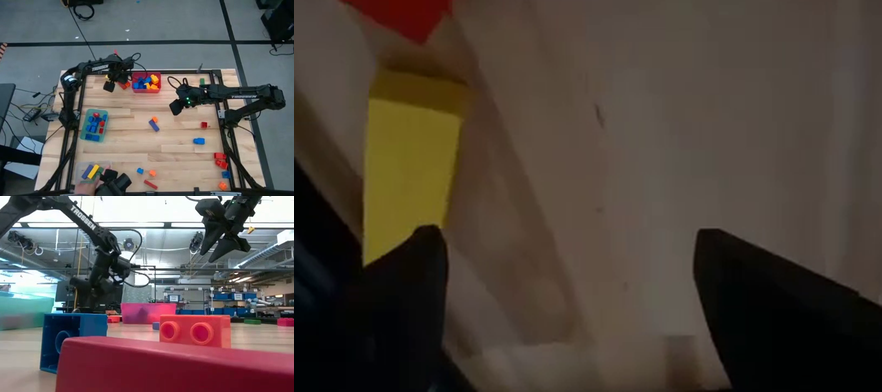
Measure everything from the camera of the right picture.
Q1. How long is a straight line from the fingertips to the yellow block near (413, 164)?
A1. 5.9cm

